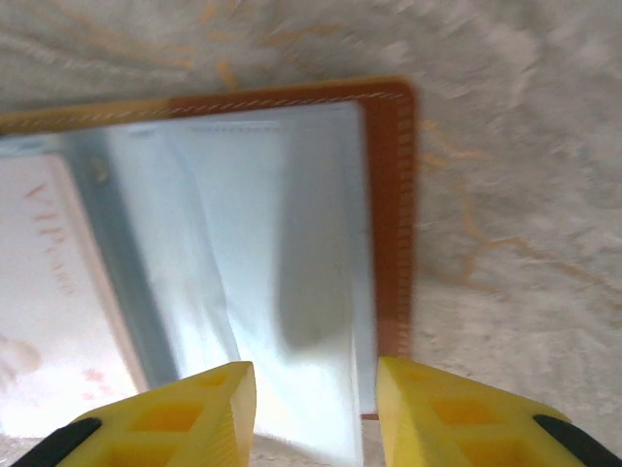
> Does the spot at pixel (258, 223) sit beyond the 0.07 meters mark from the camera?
Yes
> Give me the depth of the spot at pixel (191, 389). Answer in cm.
7.5 centimeters
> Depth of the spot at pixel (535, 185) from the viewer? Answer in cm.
10.1 centimeters
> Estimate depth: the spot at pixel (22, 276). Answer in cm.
9.4 centimeters
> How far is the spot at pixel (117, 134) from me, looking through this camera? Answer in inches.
3.5 inches
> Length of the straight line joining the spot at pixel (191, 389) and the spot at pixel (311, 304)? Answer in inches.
1.6 inches
